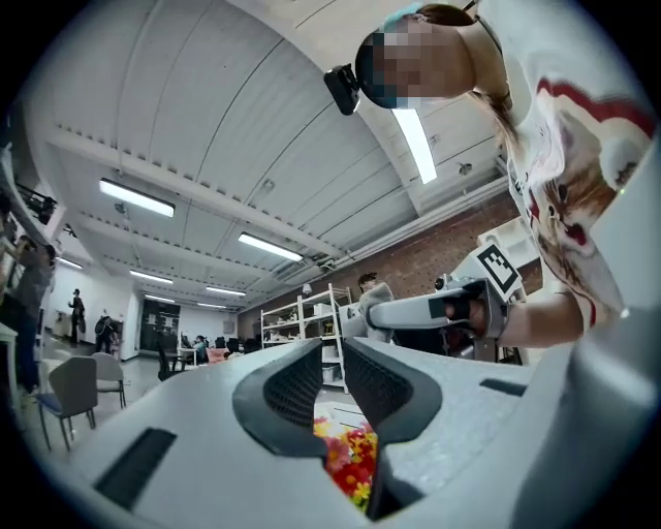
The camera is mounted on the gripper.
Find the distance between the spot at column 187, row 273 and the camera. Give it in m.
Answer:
Its depth is about 3.662 m.
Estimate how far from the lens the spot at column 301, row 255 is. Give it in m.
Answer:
Looks like 2.982 m.
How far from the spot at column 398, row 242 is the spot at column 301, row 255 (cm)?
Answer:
~197.9 cm
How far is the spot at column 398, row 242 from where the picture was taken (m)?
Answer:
About 3.057 m from the camera.
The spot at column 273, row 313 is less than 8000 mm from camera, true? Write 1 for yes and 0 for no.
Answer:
1
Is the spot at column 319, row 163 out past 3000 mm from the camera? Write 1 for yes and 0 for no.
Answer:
0
